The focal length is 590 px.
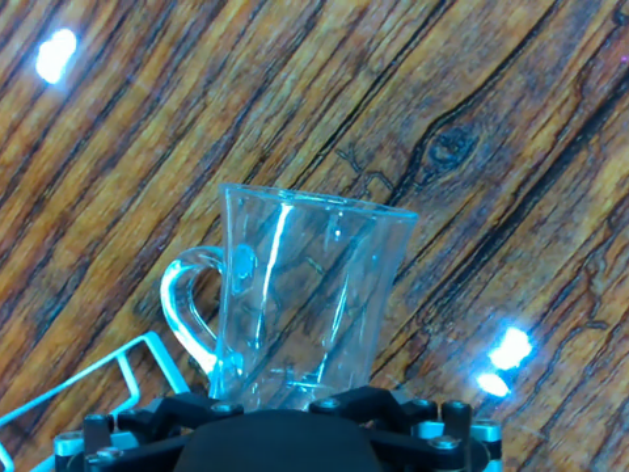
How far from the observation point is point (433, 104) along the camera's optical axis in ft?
1.019

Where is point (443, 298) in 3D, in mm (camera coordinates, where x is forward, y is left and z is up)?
(312, -67, -32)

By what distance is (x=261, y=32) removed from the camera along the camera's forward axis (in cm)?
31.6

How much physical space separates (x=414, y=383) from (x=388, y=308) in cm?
4.2

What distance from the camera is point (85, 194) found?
1.068ft

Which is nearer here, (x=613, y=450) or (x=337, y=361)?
(x=337, y=361)

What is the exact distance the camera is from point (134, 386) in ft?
1.065

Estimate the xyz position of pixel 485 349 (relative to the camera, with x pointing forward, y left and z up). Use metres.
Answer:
(0.311, -0.088, -0.059)

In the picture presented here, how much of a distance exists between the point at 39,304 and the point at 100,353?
4.5 cm

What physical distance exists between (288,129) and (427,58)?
0.261ft

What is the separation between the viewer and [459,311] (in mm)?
312

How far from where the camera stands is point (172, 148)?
321 mm

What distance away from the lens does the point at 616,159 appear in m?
0.305

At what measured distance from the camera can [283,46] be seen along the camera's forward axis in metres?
0.316

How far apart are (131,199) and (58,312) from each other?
77 millimetres

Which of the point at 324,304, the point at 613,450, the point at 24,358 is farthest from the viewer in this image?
the point at 24,358

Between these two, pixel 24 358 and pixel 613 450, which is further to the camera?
pixel 24 358

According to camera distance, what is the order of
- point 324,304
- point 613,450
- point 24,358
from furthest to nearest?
point 24,358, point 613,450, point 324,304

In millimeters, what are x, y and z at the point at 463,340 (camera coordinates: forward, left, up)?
(312, -77, -54)

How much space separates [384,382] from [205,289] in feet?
0.355

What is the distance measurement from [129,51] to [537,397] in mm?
284

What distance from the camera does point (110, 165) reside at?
32.4 cm

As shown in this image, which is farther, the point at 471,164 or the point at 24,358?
the point at 24,358
